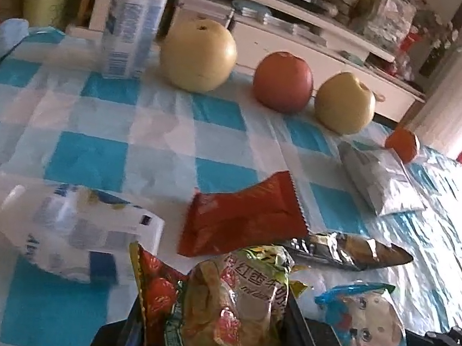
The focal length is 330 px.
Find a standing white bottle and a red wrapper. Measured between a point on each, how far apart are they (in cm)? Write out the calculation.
Standing white bottle: at (133, 18), depth ~ 26.8 cm
Red wrapper: at (242, 214), depth ~ 20.2 cm
Gap in the image plane ~ 20.4 cm
Depth gap = 26.8 - 20.2 = 6.6 cm
Distance = sqrt(gap in the image plane**2 + depth gap**2) = sqrt(20.4**2 + 6.6**2) = 21.4 cm
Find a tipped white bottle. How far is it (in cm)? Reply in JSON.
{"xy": [79, 236], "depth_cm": 16.0}
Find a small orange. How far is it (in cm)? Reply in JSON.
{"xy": [402, 143], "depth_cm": 40.8}
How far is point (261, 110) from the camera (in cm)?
37.3
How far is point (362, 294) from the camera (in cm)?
18.9
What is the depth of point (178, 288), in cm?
11.3
